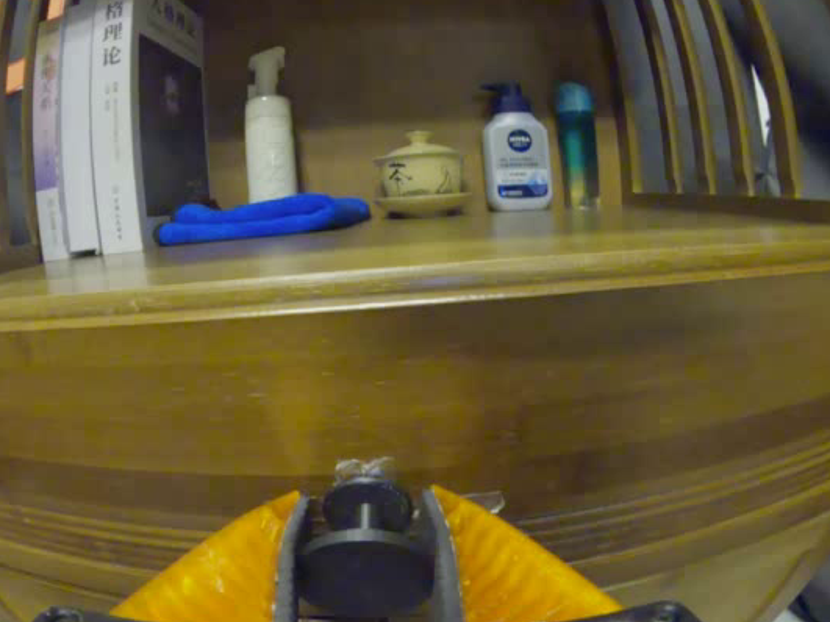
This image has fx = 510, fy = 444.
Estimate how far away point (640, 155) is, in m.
0.41
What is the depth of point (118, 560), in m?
0.15
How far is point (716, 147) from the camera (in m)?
0.29
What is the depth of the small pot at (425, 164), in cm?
42.7
